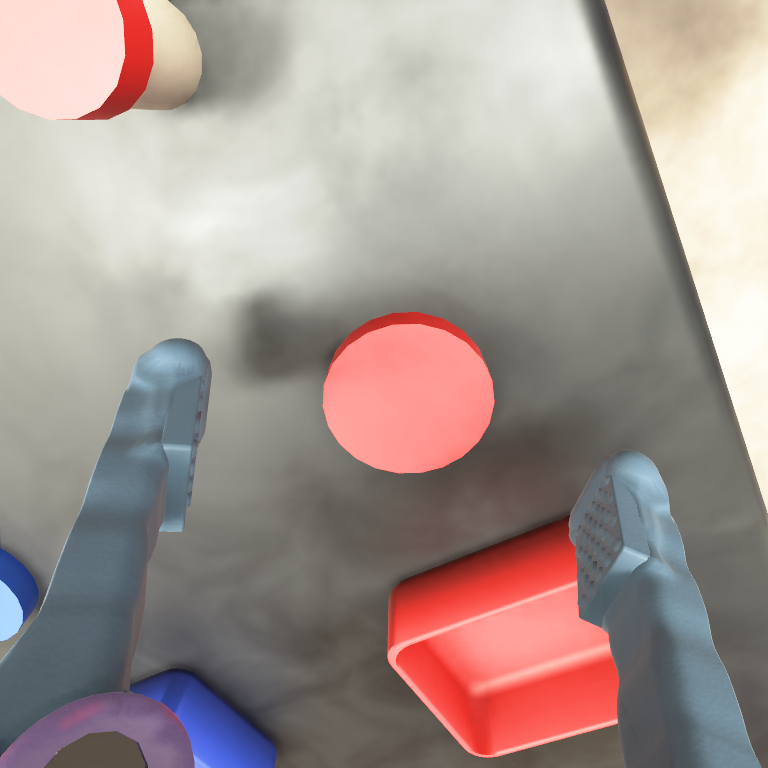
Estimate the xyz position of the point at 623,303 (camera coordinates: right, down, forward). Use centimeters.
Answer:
(7.0, -2.4, 14.7)

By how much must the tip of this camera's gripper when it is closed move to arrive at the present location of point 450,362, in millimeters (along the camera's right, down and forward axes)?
(15, -21, 11)

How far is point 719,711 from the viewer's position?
73 mm

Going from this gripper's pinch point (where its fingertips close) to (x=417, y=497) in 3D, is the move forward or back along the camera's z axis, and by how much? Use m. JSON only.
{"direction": "forward", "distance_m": 0.047}

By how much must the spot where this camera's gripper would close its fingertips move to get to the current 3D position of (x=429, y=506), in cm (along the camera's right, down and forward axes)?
(1.2, 3.0, 4.9)

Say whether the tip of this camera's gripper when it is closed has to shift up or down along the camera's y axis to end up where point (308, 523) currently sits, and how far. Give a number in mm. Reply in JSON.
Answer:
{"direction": "down", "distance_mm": 37}

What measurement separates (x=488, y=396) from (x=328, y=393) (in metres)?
0.048

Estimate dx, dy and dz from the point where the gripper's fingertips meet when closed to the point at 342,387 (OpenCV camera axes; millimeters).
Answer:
(-17, -14, 16)

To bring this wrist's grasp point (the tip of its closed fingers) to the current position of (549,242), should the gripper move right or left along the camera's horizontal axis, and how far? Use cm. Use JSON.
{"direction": "right", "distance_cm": 4.1}

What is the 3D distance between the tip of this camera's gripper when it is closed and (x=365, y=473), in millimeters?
47

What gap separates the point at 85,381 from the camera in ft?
0.536

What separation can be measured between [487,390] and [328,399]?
4.8cm

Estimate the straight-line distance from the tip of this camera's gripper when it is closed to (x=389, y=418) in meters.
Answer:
0.021

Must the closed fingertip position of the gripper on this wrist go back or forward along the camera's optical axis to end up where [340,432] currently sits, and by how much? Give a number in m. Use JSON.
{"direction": "forward", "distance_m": 0.023}

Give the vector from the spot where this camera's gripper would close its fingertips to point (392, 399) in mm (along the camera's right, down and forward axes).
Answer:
(-2, -10, 17)

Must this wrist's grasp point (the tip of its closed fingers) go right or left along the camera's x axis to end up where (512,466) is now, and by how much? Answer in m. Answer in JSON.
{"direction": "right", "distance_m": 0.040}

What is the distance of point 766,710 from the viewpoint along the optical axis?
234 mm

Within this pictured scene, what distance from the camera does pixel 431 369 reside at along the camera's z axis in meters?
0.147

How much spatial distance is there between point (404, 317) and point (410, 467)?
0.050 metres

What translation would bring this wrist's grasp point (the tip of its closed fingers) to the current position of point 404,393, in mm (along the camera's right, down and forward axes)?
(1, -12, 16)
